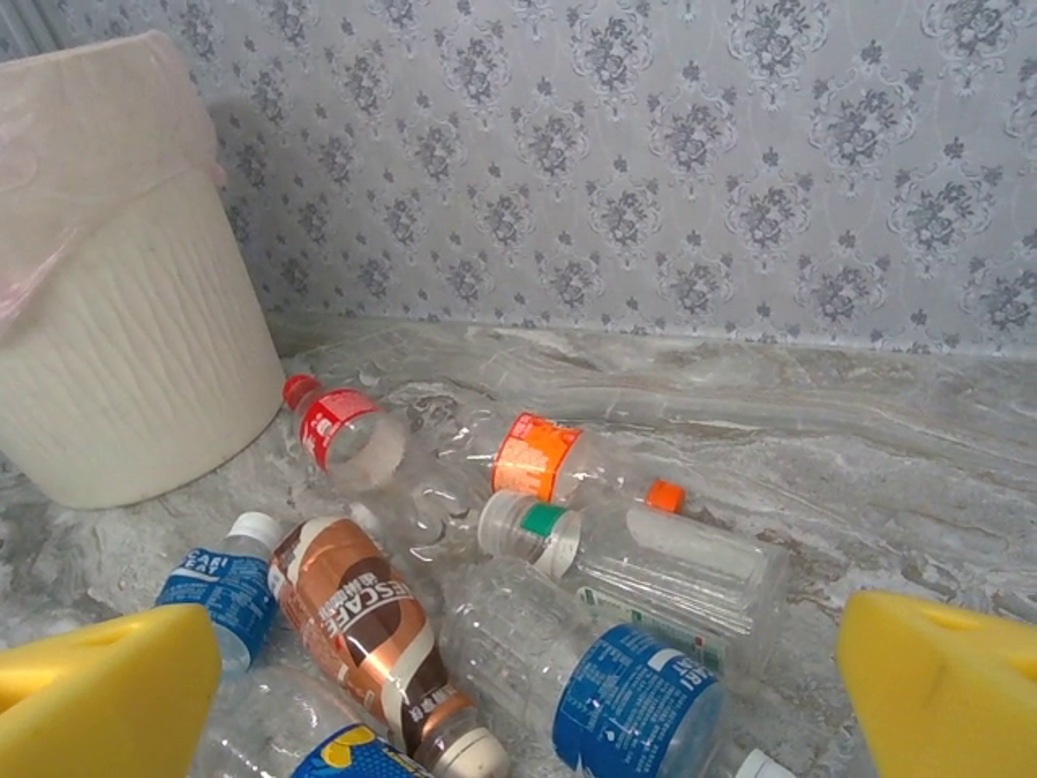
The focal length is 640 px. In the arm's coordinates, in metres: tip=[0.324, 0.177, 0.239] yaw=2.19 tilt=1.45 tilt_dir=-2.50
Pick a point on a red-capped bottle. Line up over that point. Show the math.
Red-capped bottle: pixel (332, 430)
Going straight down, the gripper lands: below the picture
Error right in the picture ≈ -0.159 m
Error up in the picture ≈ 0.290 m
Picture right, in the arm's axes = (cos(yaw), sin(yaw)) = (cos(2.19), sin(2.19)) = (-0.580, 0.814)
Picture up, in the arm's axes = (-sin(yaw), cos(yaw)) = (-0.814, -0.580)
Move = error right × picture right + error up × picture up = -0.159 × (-0.580, 0.814) + 0.290 × (-0.814, -0.580) = (-0.144, -0.298) m
New position = tip + move = (0.324, 0.177) + (-0.144, -0.298) = (0.180, -0.121) m
Distance to move = √((-0.144)² + (-0.298)²) = 0.331 m
Lined up already (within 0.02 m)? 0.331 ≥ 0.02, so no
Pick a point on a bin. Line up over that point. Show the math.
Bin: pixel (114, 341)
Going straight down, the gripper lands: below the picture
Error right in the picture ≈ -0.295 m
Error up in the picture ≈ 0.320 m
Picture right, in the arm's axes = (cos(yaw), sin(yaw)) = (cos(2.19), sin(2.19)) = (-0.580, 0.814)
Picture up, in the arm's axes = (-sin(yaw), cos(yaw)) = (-0.814, -0.580)
Move = error right × picture right + error up × picture up = -0.295 × (-0.580, 0.814) + 0.320 × (-0.814, -0.580) = (-0.089, -0.426) m
New position = tip + move = (0.324, 0.177) + (-0.089, -0.426) = (0.235, -0.249) m
Distance to move = √((-0.089)² + (-0.426)²) = 0.435 m
Lined up already (within 0.02 m)? 0.435 ≥ 0.02, so no
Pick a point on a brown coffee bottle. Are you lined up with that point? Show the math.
Brown coffee bottle: pixel (363, 632)
Going straight down, the gripper lands: below the picture
Error right in the picture ≈ -0.107 m
Error up in the picture ≈ 0.131 m
Picture right, in the arm's axes = (cos(yaw), sin(yaw)) = (cos(2.19), sin(2.19)) = (-0.580, 0.814)
Picture up, in the arm's axes = (-sin(yaw), cos(yaw)) = (-0.814, -0.580)
Move = error right × picture right + error up × picture up = -0.107 × (-0.580, 0.814) + 0.131 × (-0.814, -0.580) = (-0.045, -0.163) m
New position = tip + move = (0.324, 0.177) + (-0.045, -0.163) = (0.279, 0.014) m
Distance to move = √((-0.045)² + (-0.163)²) = 0.169 m
Lined up (within 0.02 m)? 0.169 ≥ 0.02, so no
